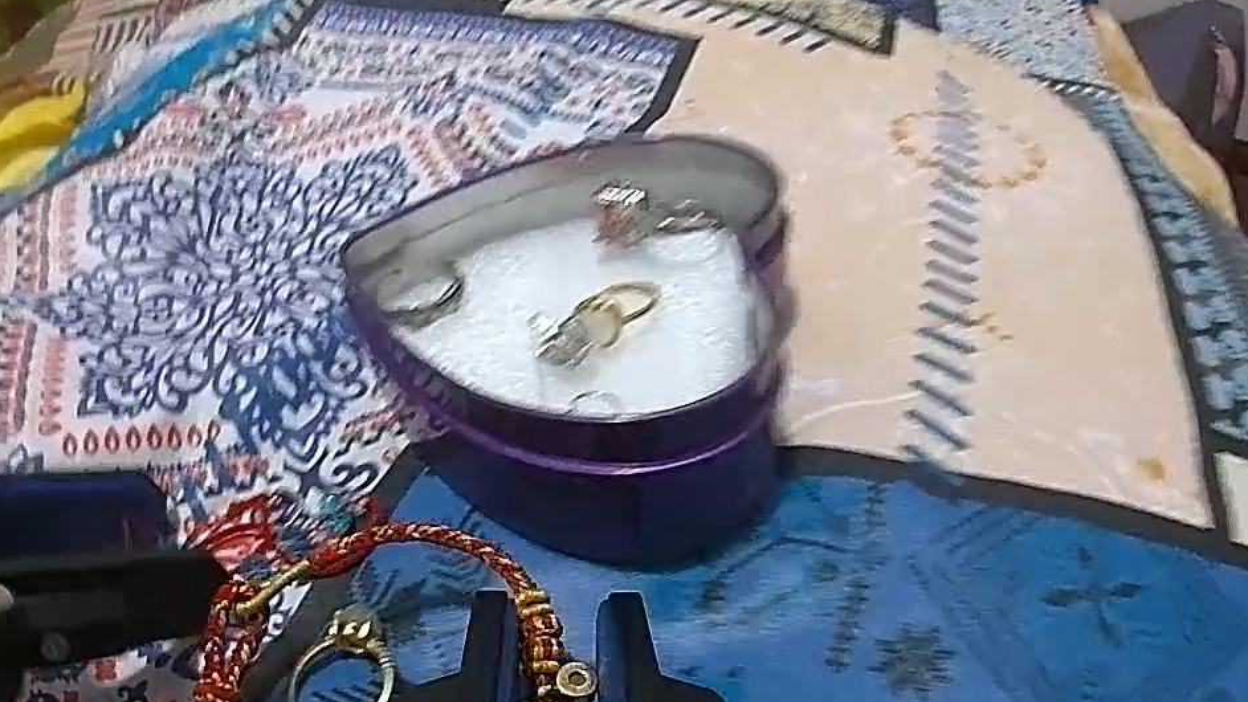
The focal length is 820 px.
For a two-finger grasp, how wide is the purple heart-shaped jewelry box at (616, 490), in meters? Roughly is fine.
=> About 0.07 meters.
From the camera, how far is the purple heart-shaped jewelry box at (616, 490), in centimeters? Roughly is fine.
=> About 13 centimeters.
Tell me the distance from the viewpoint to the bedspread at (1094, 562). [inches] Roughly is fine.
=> About 5 inches.
